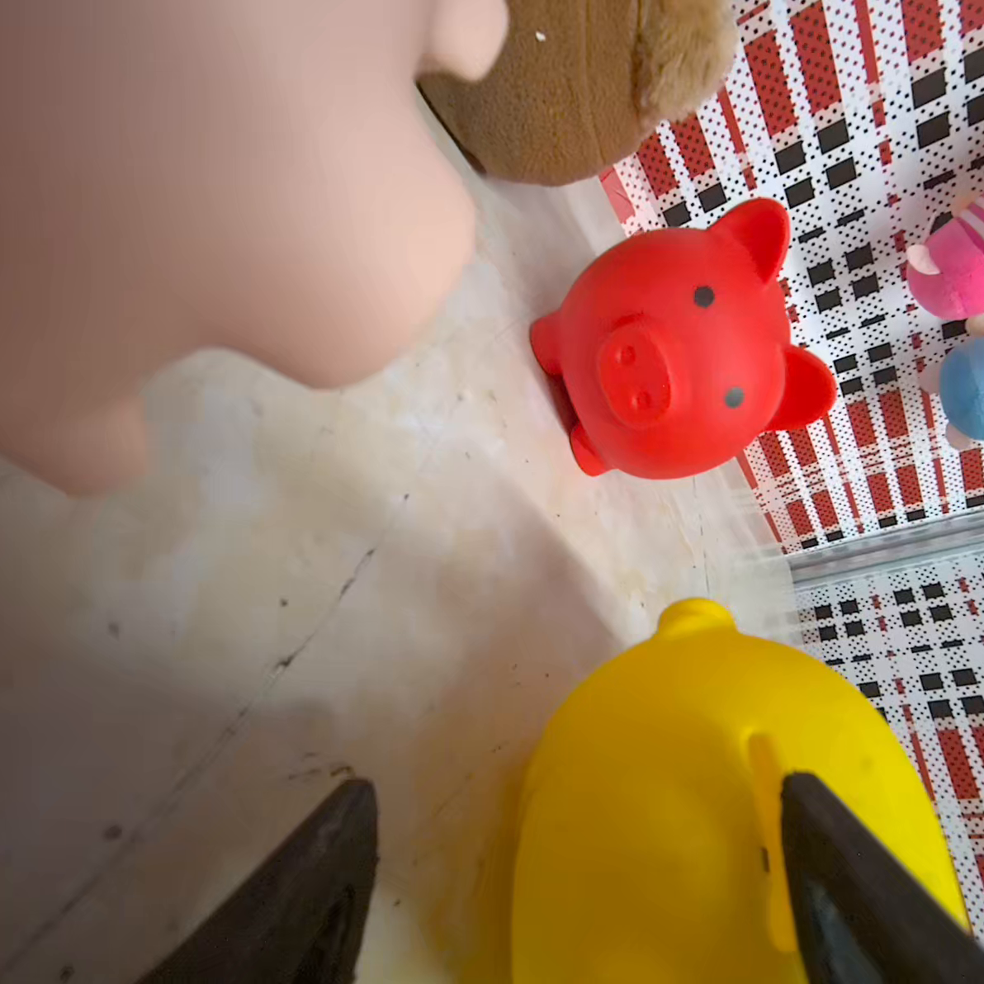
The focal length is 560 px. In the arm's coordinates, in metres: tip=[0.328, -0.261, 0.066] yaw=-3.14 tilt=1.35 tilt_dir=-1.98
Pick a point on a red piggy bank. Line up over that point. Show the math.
Red piggy bank: at (664, 342)
Going straight down, the gripper lands at: (349, 828)
Error right in the picture ≈ 0.040 m
Error up in the picture ≈ 0.147 m
Picture right, in the arm's axes = (cos(yaw), sin(yaw)) = (cos(-3.14), sin(-3.14)) = (-1.000, -0.002)
Picture up, in the arm's axes = (-sin(yaw), cos(yaw)) = (0.002, -1.000)
Move = error right × picture right + error up × picture up = 0.040 × (-1.000, -0.002) + 0.147 × (0.002, -1.000) = (-0.040, -0.147) m
Goal = tip + move = (0.328, -0.261) + (-0.040, -0.147) = (0.288, -0.408) m
Length of the move = √((-0.040)² + (-0.147)²) = 0.152 m
Lined up before moving (within 0.02 m)? 0.152 ≥ 0.02, so no
